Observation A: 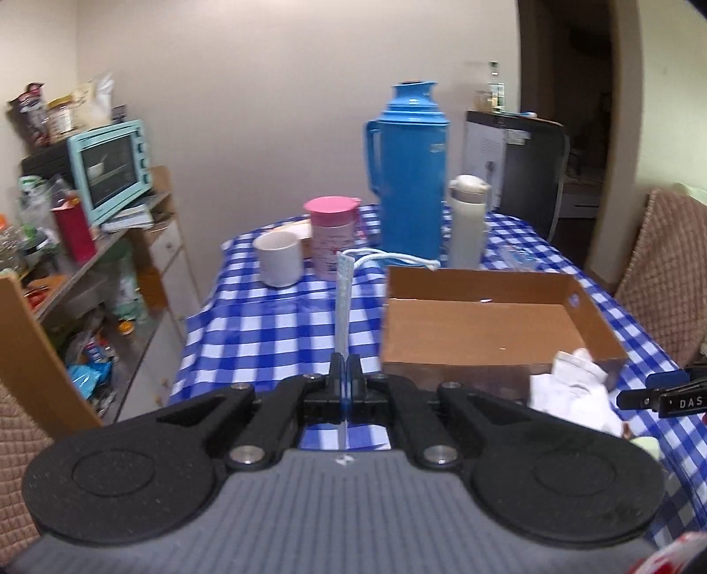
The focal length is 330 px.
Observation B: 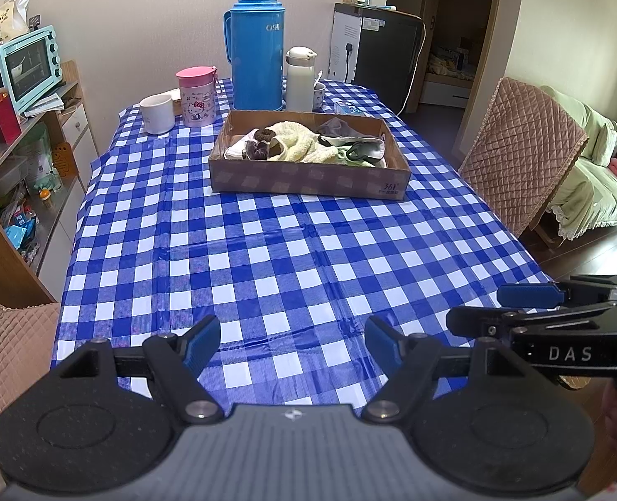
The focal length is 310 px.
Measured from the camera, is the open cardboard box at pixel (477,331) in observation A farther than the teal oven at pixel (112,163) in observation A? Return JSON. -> {"value": false}
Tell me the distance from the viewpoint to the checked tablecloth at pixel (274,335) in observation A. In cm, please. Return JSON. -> {"value_cm": 48.6}
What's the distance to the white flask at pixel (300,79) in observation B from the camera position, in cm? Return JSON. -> {"value_cm": 64.8}
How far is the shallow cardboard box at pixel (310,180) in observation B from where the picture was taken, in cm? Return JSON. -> {"value_cm": 50.1}
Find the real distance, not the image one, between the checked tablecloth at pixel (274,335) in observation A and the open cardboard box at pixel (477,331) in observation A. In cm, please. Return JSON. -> {"value_cm": 30.9}
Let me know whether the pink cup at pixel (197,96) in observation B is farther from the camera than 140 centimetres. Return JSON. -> {"value": false}
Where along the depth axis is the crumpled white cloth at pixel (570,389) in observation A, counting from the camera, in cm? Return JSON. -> {"value_cm": 28.8}
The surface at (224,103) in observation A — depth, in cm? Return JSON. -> {"value_cm": 105.5}
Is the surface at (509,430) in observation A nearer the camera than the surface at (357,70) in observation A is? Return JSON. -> {"value": true}
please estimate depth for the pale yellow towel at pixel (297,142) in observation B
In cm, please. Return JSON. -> {"value_cm": 52.7}
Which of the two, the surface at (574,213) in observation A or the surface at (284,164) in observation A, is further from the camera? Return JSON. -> {"value": "surface at (574,213) in observation A"}
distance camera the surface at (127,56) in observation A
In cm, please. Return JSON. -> {"value_cm": 86.3}
